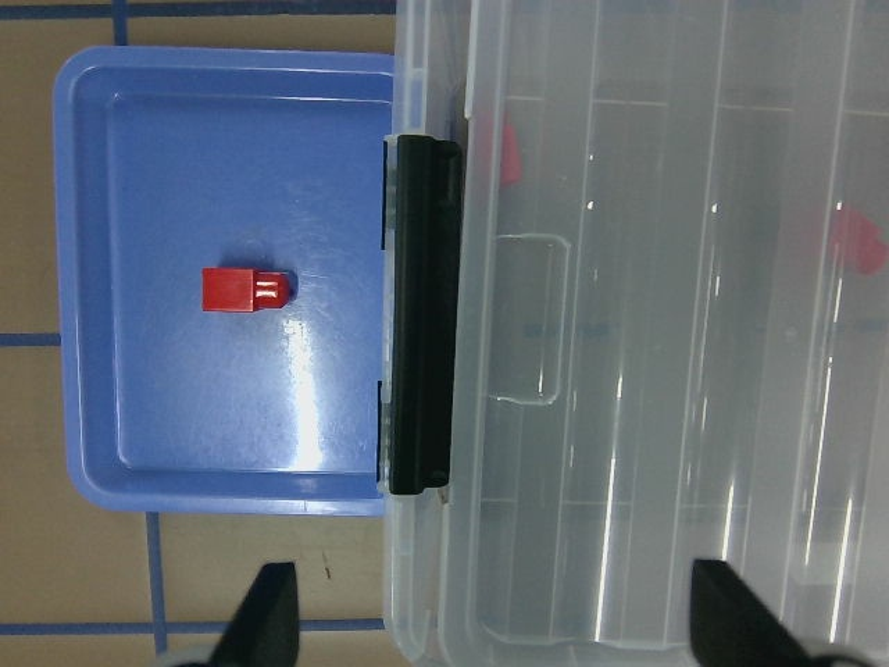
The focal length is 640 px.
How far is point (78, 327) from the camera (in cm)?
46.2
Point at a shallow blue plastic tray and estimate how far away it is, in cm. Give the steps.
Pixel: (202, 159)
Opposite edges: (213, 510), (224, 51)
Span in the image = √((224 - 213)² + (510 - 51)²) = 459 px
Actual span ≈ 33.0 cm
Depth = focal length × actual span / span in the image = 640 × 33.0 / 459 = 46.0 cm
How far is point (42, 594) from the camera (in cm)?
51.1
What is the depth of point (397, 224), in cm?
31.4
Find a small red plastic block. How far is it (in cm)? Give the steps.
Pixel: (232, 291)
Opposite edges: (203, 290), (289, 290)
Span in the image = 289 - 203 = 86 px
Actual span ≈ 5.9 cm
Depth = focal length × actual span / span in the image = 640 × 5.9 / 86 = 43.9 cm
